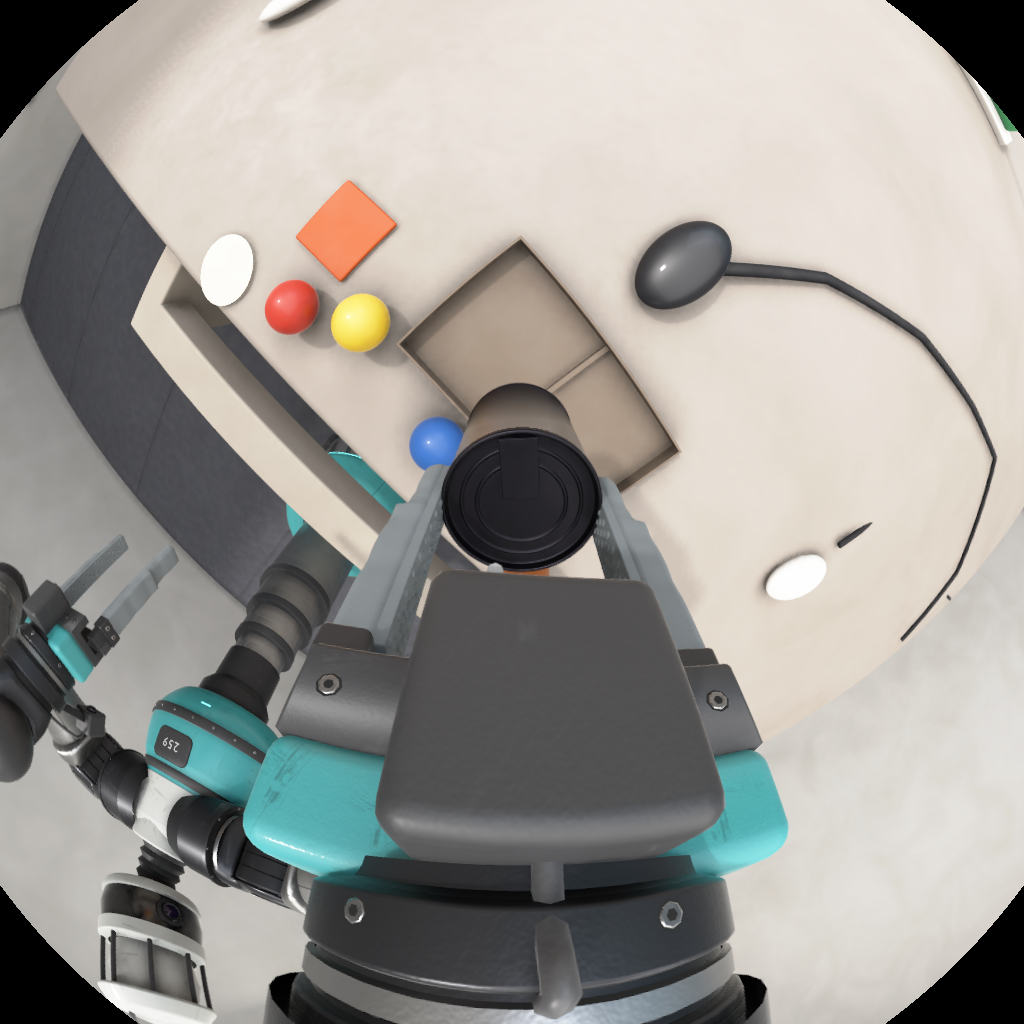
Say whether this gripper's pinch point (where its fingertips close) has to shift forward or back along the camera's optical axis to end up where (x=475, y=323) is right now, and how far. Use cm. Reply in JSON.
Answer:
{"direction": "forward", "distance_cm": 18.0}

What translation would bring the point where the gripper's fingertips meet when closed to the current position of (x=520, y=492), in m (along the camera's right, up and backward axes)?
(0.000, -0.004, 0.027)

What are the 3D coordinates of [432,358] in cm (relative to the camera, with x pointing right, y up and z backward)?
(-8.2, 15.8, -36.6)

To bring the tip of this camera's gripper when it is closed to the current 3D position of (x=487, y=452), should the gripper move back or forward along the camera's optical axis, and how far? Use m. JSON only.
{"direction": "back", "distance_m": 0.032}

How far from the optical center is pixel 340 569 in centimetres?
73.8

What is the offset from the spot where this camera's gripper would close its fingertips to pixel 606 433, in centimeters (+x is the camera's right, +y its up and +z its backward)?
(10.0, 7.5, -23.6)

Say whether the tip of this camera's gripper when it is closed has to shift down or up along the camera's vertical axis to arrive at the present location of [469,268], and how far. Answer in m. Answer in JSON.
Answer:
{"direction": "up", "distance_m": 0.229}

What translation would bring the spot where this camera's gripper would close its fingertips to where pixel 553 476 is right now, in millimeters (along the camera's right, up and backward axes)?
(12, 2, 28)

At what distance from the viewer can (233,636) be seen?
4.798 feet

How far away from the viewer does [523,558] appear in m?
0.159

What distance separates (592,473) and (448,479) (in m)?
0.052

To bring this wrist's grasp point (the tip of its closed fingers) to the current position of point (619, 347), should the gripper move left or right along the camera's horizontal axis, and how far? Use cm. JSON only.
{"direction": "right", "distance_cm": 10.8}

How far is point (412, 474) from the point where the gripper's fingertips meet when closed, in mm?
295

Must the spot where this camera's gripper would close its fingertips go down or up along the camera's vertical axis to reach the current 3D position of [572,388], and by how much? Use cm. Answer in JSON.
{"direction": "up", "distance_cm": 11.8}

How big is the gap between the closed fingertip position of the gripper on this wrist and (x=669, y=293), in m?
0.280

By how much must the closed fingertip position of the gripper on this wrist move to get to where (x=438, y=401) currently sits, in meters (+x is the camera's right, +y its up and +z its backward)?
(-0.082, 0.108, -0.224)

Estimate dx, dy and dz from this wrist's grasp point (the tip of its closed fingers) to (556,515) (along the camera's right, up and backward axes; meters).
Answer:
(0.014, -0.012, 0.019)

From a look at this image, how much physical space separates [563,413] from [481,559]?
8.3cm

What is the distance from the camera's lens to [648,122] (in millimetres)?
227

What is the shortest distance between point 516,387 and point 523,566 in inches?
3.81
